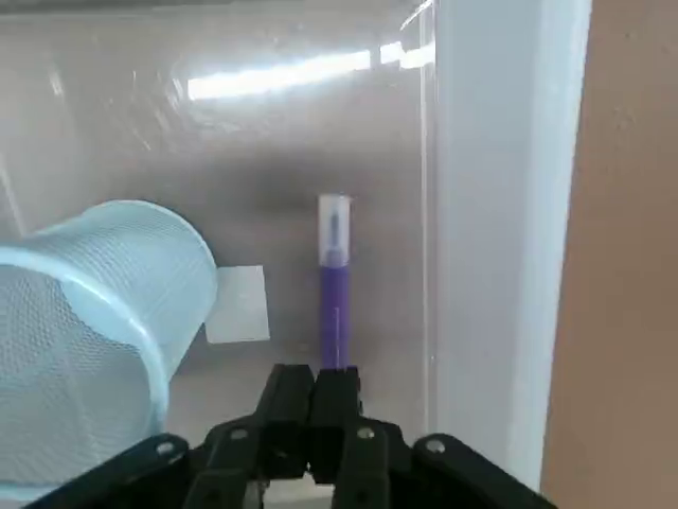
The depth at the small white label at (238, 305) is 23 cm.
The actual distance between the surface at (387, 266) and the brown table at (625, 265) is close to 15 cm.
The depth at the blue cup at (175, 261) is 17 cm.
The depth at the purple marker at (334, 314) is 23 cm.
